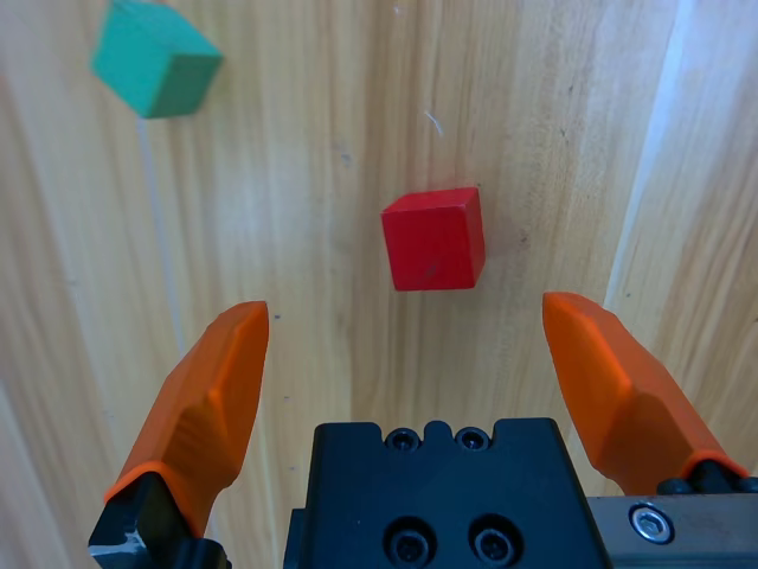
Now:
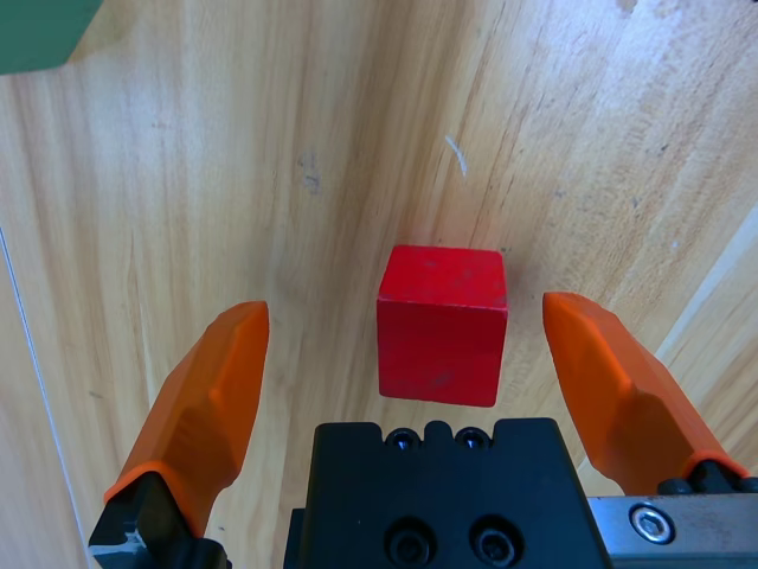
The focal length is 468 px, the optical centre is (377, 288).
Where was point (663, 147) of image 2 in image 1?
[570, 88]
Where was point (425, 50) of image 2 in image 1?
[401, 58]
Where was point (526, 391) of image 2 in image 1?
[524, 304]
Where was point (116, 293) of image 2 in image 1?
[227, 266]
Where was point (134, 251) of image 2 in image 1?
[238, 232]
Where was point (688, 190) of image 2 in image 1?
[598, 115]
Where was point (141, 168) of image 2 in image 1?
[240, 171]
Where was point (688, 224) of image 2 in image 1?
[607, 141]
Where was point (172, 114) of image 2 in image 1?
[257, 131]
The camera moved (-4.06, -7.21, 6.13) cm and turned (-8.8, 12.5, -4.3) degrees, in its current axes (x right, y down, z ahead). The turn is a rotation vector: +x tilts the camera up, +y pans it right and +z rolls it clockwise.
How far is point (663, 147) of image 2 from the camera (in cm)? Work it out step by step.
In image 1: (570, 88)
Lens distortion: small
With the camera's turn undone = (570, 88) rotated by (8.8, -12.5, 4.3) degrees = (486, 26)
Disparity in x = 486 - 663 = -177 px
Pixels from centre = 486 - 377 = 109 px
Depth = (focal length * move right - pixels from centre * move ahead) / disparity = (468 * (-4.06) - 109 * 6.13) / (-177) = (-1900.08 - 668.17) / (-177) = -2568.25 / (-177) = 14.5 cm
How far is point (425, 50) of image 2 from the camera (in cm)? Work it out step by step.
In image 1: (401, 58)
Lens distortion: small
With the camera's turn undone = (401, 58) rotated by (8.8, -12.5, 4.3) degrees = (317, -43)
Disparity in x = 317 - 425 = -108 px
Pixels from centre = 317 - 377 = -60 px
Depth = (focal length * move right - pixels from centre * move ahead) / disparity = (468 * (-4.06) - (-60) * 6.13) / (-108) = (-1900.08 - (-367.8)) / (-108) = -1532.28 / (-108) = 14.2 cm
